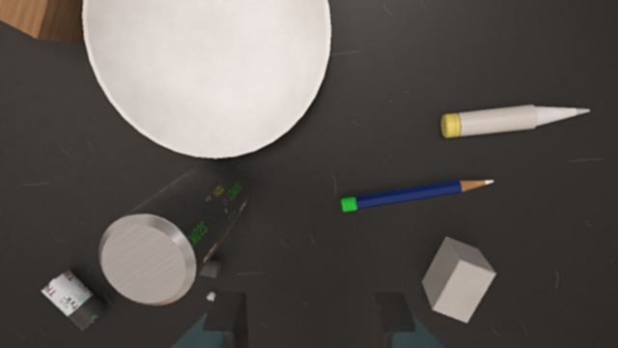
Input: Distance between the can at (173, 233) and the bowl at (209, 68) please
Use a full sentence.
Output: The vector from the can at (173, 233) to the bowl at (209, 68) has a length of 153 millimetres.
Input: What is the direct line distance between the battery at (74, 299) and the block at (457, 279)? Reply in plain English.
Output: Straight-line distance, the battery at (74, 299) to the block at (457, 279): 325 millimetres.
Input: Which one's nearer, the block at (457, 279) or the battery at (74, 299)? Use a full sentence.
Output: Of the block at (457, 279) and the battery at (74, 299), the one in front from the camera's view is the block.
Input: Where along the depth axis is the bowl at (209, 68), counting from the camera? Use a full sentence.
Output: The depth of the bowl at (209, 68) is 302 millimetres.
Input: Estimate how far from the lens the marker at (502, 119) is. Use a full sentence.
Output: The marker at (502, 119) lies at roughly 282 millimetres from the camera.
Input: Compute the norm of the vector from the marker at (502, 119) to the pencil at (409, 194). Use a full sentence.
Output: distance from the marker at (502, 119) to the pencil at (409, 194) is roughly 86 millimetres
